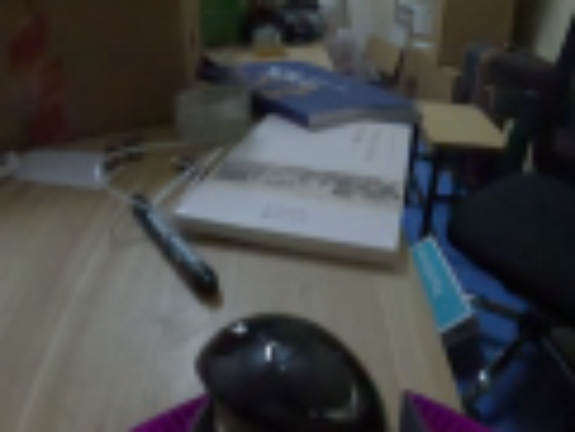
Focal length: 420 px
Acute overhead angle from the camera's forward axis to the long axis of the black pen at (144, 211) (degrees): 37°
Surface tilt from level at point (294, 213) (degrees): 2°
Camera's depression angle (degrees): 34°
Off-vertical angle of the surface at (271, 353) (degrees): 84°
